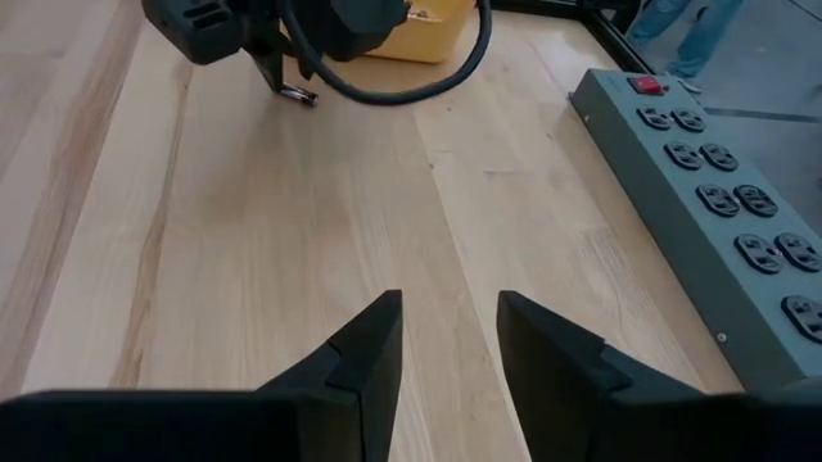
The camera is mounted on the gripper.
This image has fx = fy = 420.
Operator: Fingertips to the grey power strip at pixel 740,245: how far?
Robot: 11.3 inches
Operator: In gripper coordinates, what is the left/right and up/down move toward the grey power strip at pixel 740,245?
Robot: 8.7 inches to the right, then 2.2 inches down
